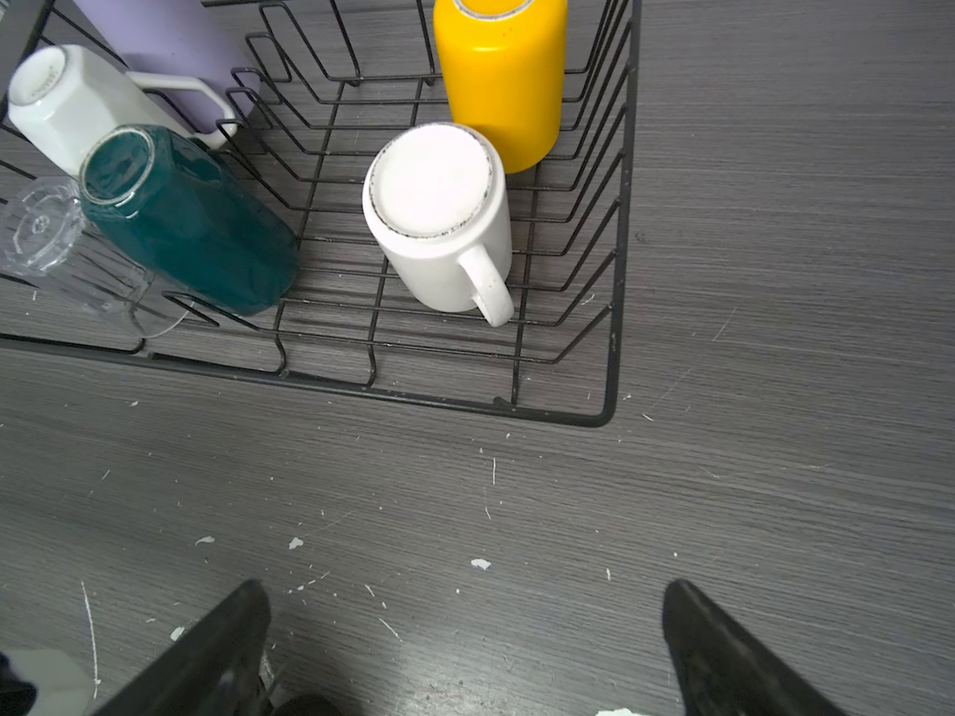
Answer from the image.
**Question:** If the frame were rotated by one half-turn, where would the teal mug seen at [176, 212] sit relative to the plain white mug seen at [434, 184], right or left?
[a] right
[b] left
**Answer:** a

**Question:** A curtain drawn sideways across the camera's view hides the teal mug seen at [176, 212] sooner than the plain white mug seen at [434, 184]. Was it drawn from the left or right?
[a] left
[b] right
**Answer:** a

